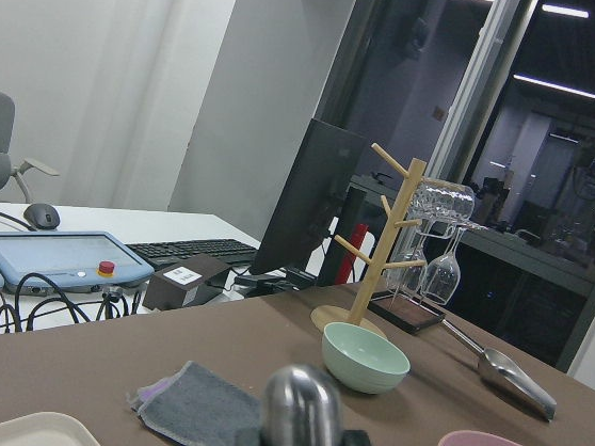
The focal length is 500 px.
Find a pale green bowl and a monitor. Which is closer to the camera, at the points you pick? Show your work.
Pale green bowl: pixel (369, 354), depth ≈ 77.8 cm
Monitor: pixel (315, 190), depth ≈ 107.3 cm
Compare the depths: 77.8 < 107.3
Answer: pale green bowl
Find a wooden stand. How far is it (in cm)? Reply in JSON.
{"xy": [322, 315], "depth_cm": 93.5}
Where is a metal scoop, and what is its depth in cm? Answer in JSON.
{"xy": [497, 370], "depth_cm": 88.5}
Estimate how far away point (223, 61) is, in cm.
240.9
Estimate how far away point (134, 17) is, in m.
2.551
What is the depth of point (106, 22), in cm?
259.1
